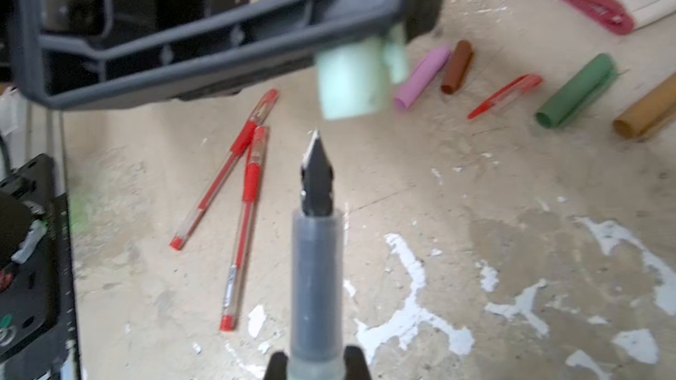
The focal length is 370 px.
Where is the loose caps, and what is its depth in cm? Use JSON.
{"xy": [577, 90], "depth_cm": 22.3}
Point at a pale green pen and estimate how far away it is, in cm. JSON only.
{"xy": [312, 270], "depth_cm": 7.0}
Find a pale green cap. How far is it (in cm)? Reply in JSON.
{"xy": [349, 87], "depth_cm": 6.5}
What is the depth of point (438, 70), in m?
0.277
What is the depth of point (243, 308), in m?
0.238
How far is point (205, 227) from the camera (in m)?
0.283
